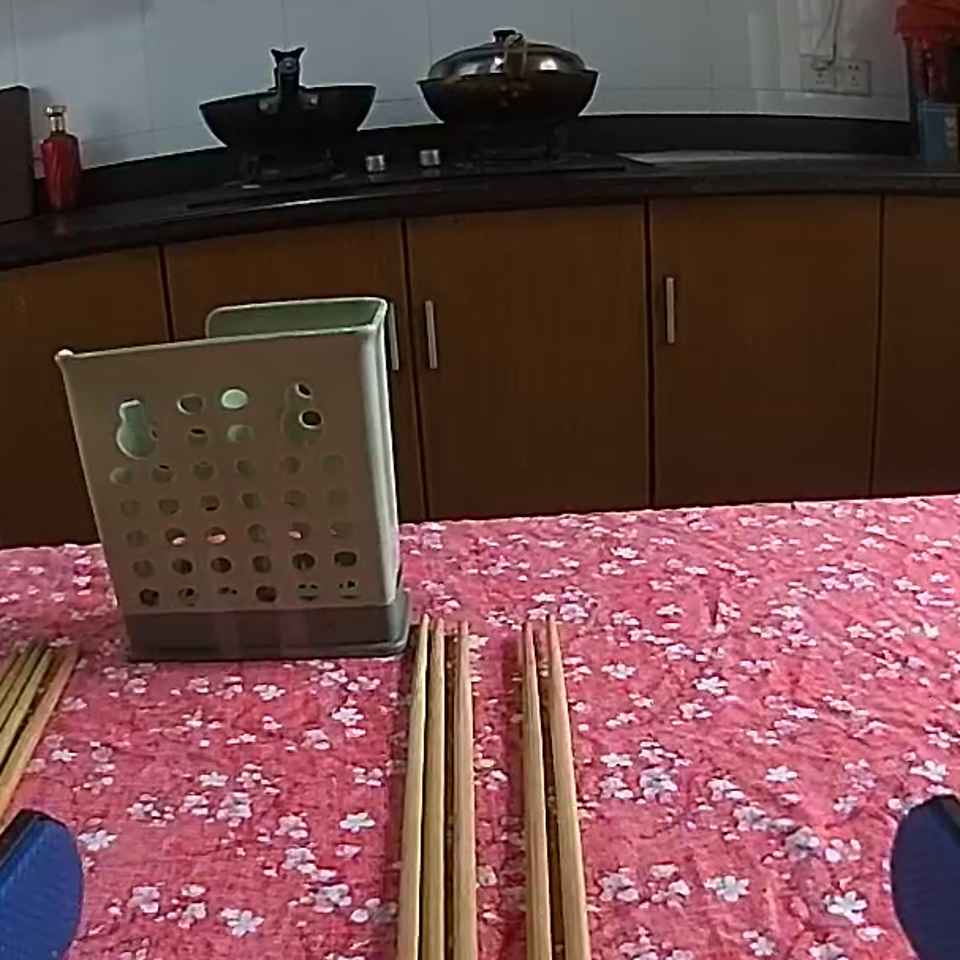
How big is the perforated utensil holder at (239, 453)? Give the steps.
Real size ≈ 15.5 cm
Edges: (220, 308), (245, 658)
Apparent size = sqrt((245 - 220)^2 + (658 - 308)^2) = 351 px
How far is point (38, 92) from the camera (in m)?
1.758
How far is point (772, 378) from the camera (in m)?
1.571
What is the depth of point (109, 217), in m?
1.497
